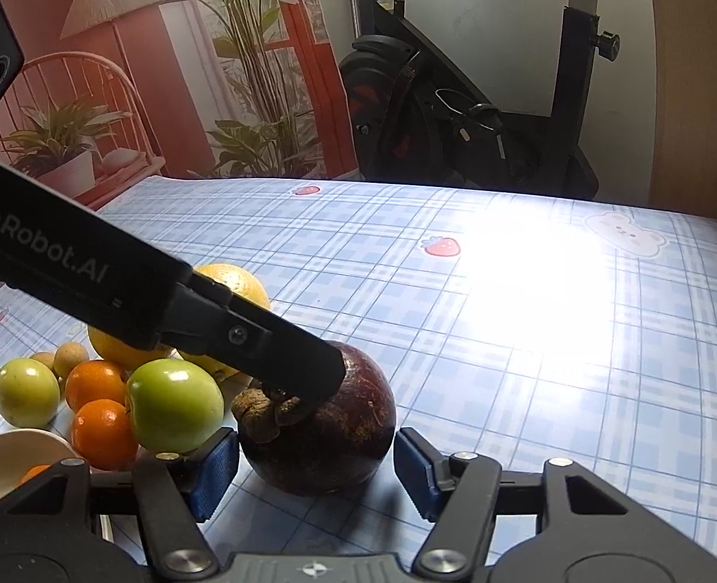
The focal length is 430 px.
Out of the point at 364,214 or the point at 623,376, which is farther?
the point at 364,214

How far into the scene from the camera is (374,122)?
111.3 cm

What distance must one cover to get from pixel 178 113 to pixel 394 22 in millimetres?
554

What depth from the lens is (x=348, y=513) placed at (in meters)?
0.156

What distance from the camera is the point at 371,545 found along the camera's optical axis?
0.470 ft

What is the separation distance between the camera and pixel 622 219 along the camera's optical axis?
0.939 feet

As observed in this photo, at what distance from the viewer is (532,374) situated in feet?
0.635

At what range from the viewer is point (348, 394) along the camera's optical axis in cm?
12.5

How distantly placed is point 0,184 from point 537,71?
1.234m

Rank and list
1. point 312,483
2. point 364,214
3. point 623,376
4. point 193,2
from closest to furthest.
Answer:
point 312,483, point 623,376, point 364,214, point 193,2

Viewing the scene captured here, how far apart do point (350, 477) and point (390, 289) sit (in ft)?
0.516

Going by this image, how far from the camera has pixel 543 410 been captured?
17.6 cm

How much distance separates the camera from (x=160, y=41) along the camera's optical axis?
2.469 ft

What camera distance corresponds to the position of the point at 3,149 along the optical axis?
0.636 meters

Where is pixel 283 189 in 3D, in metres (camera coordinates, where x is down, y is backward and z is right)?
(-0.106, -0.437, -0.076)

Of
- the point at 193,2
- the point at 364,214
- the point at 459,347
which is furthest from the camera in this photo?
the point at 193,2

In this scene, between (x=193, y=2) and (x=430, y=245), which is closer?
(x=430, y=245)

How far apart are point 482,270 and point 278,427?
185 millimetres

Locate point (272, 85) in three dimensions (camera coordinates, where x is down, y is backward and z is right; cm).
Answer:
(-49.8, -94.7, -19.3)

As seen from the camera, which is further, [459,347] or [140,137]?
[140,137]

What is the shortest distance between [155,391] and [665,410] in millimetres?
230

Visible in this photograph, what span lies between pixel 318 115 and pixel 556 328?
98.0 centimetres

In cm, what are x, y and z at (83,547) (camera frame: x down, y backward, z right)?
(3.8, -4.7, -4.1)
